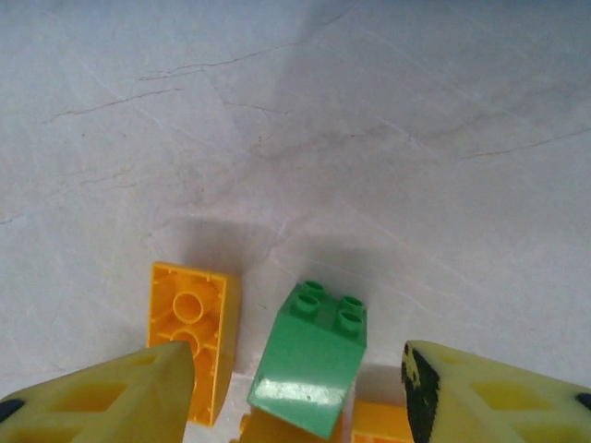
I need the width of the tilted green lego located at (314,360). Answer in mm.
Around 32 mm.
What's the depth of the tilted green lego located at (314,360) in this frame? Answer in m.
Around 0.122 m.
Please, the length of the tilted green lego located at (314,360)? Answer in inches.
Around 1.9 in.
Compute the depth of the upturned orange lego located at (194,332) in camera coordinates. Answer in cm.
Around 14.1 cm.
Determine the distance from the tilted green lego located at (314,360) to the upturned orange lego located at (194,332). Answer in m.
Around 0.050 m.
